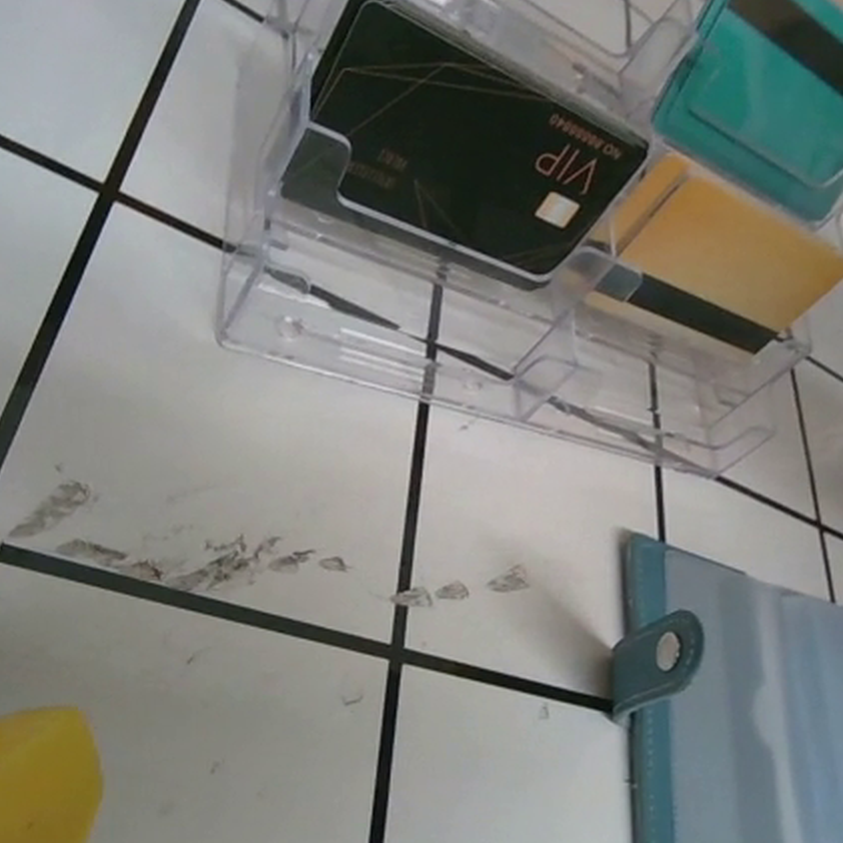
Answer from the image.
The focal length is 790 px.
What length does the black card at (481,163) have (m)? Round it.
about 0.08 metres
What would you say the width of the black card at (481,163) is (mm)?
about 50 millimetres
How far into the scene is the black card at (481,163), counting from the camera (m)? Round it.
about 0.20 metres
